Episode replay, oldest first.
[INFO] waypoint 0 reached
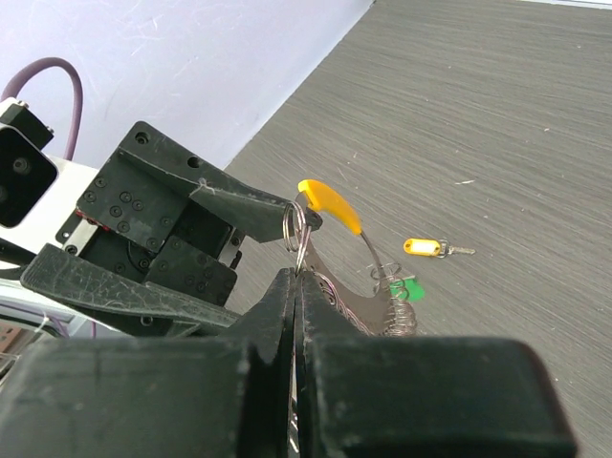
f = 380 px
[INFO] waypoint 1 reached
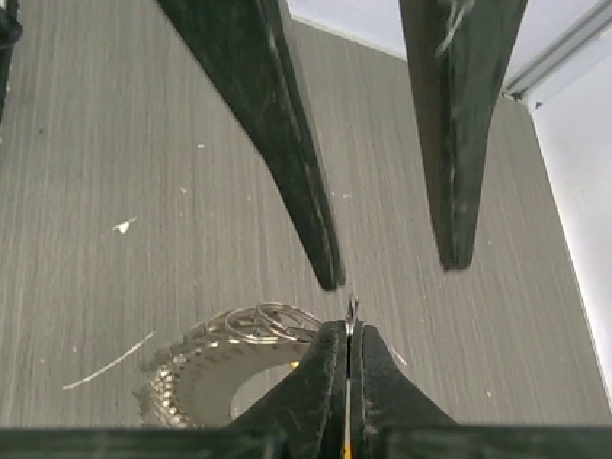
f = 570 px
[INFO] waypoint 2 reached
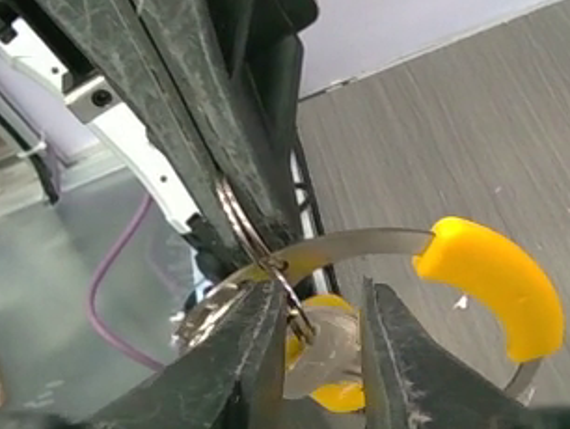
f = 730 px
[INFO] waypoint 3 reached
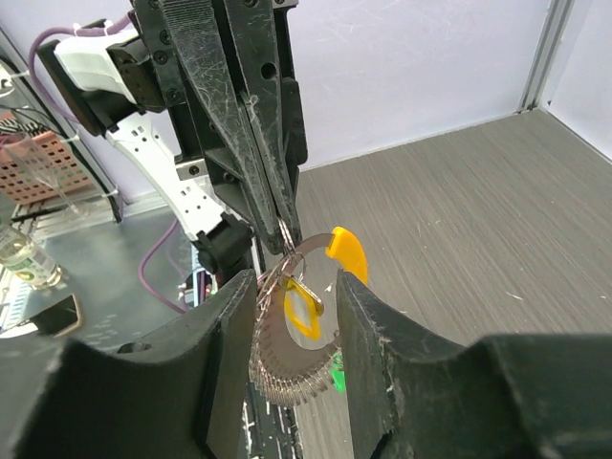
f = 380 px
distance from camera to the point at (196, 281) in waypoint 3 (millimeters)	696
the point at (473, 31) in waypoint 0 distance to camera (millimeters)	627
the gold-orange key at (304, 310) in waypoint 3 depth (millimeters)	187
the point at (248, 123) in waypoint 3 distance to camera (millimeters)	168
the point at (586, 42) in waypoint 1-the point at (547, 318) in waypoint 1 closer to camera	point at (547, 318) in waypoint 1
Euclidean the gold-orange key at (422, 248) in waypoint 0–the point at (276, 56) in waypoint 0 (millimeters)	534
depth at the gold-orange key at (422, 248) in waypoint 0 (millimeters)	494
